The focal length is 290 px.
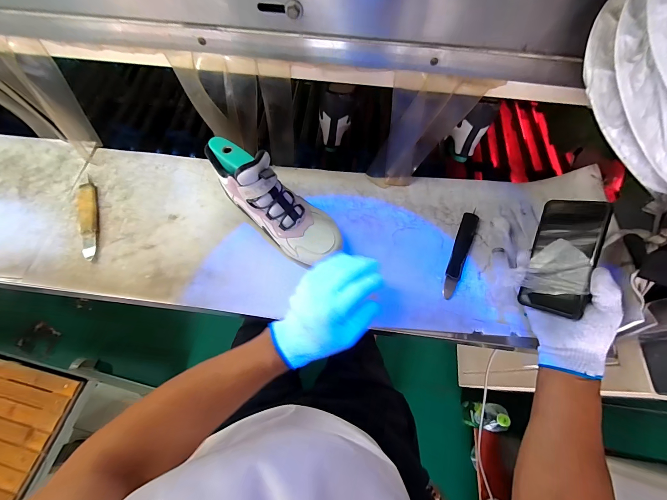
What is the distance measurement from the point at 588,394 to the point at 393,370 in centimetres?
79.4

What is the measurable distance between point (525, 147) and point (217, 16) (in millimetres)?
706

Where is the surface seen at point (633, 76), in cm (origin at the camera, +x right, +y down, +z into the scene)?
(25.6, -14.8, 24.8)

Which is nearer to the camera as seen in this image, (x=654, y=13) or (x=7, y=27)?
(x=654, y=13)

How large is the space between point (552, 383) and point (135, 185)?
0.785m

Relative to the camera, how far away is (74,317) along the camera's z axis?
1.245 m

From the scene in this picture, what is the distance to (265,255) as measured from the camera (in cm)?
52.5

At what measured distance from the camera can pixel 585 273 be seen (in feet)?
1.295

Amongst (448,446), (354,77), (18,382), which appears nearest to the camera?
(354,77)

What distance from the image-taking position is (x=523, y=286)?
17.49 inches

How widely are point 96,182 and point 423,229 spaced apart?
64.5 cm

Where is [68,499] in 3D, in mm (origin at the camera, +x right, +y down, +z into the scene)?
(-237, 223, 261)

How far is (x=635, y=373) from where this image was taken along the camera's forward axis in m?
0.435

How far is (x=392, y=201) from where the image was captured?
22.12 inches

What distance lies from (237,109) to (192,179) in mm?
177

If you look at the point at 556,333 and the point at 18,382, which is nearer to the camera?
the point at 556,333

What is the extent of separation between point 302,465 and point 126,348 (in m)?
1.439

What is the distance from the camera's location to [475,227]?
533 mm

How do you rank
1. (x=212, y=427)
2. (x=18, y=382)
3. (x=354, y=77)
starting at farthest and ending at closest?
(x=18, y=382), (x=354, y=77), (x=212, y=427)

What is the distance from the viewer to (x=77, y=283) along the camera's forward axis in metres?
0.497

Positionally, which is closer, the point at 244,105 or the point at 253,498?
the point at 253,498

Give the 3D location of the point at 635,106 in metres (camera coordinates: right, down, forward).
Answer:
(0.262, -0.125, 0.253)

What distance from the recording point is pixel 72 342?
1210 millimetres
